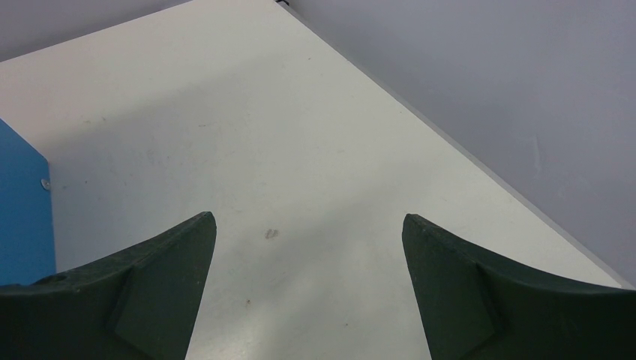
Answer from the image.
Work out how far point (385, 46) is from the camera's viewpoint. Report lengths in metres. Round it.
0.38 m or so.
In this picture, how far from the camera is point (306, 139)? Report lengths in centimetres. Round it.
That's 31 cm.
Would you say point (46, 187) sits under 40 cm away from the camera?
Yep
